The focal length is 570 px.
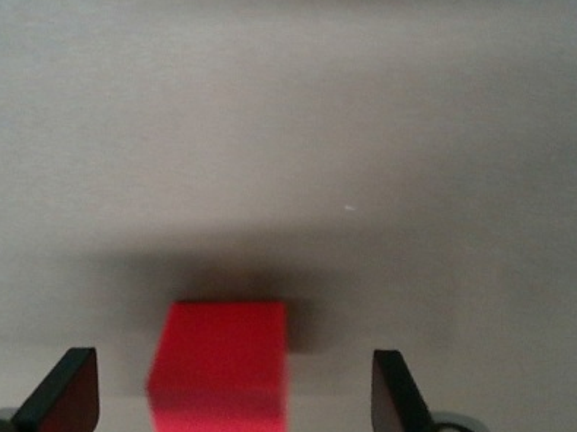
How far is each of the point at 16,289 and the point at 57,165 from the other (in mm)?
47

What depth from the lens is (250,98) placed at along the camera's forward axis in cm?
14.3

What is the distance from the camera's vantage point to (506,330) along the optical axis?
6.83 inches

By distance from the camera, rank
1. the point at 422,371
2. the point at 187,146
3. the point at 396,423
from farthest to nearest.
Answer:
the point at 422,371 > the point at 187,146 > the point at 396,423

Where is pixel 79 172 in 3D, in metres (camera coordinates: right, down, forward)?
(-0.058, -0.012, 0.155)

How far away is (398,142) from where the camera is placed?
0.481 ft

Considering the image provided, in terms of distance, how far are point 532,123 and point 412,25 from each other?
0.040 m

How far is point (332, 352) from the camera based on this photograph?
18.0 cm

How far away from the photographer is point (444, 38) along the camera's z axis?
134 millimetres

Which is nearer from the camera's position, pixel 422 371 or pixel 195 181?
pixel 195 181

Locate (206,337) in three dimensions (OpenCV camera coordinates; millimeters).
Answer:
(-23, 34, 162)

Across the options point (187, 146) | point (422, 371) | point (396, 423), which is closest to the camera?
point (396, 423)

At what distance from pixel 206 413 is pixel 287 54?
93 mm

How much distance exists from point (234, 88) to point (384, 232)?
0.058 metres

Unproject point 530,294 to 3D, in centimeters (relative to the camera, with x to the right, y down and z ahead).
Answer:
(7.0, 2.2, 16.7)

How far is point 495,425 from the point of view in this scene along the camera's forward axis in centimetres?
19.1

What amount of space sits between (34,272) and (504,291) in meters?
0.140

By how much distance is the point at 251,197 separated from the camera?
156 mm

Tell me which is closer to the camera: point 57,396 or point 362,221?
point 57,396

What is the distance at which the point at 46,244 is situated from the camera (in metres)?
0.166

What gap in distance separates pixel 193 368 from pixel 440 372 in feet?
0.261

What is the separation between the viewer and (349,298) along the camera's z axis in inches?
6.73

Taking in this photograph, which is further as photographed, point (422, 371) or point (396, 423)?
point (422, 371)
